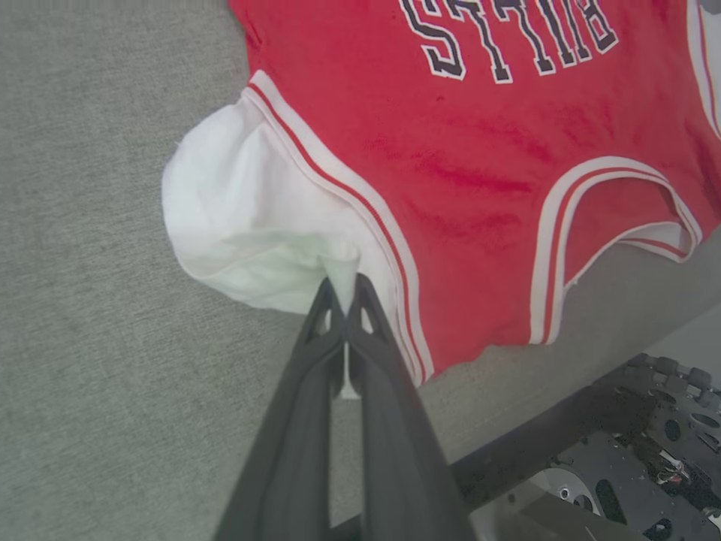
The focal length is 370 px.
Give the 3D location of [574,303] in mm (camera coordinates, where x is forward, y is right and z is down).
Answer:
(204, 120, 18)

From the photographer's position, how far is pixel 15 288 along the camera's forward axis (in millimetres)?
146

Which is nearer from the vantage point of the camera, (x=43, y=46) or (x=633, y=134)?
(x=43, y=46)

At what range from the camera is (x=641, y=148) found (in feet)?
0.740

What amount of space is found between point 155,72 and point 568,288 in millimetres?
243

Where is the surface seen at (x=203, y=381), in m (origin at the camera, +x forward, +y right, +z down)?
(0.159, -0.067, 0.048)

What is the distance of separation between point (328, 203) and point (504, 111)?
0.394 ft

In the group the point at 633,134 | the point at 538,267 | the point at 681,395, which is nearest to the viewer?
the point at 538,267

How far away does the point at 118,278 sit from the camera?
6.11 inches

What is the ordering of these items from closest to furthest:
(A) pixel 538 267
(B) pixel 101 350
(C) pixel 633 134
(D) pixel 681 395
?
(B) pixel 101 350, (A) pixel 538 267, (C) pixel 633 134, (D) pixel 681 395

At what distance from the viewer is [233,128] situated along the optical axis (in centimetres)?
16.0

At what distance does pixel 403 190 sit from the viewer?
0.598 feet

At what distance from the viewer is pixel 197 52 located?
0.589 feet

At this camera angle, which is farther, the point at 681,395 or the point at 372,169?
the point at 681,395

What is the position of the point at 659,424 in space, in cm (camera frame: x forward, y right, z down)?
(37.4, 31.1, 16.1)

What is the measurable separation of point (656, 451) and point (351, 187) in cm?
43.8

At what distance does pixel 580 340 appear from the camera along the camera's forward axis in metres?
0.205

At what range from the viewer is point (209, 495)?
0.157 metres

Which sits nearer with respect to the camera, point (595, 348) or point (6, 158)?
point (6, 158)

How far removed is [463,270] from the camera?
182mm

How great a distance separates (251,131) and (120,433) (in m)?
0.140

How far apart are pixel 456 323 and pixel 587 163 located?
0.418 feet

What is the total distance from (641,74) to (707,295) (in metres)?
0.155
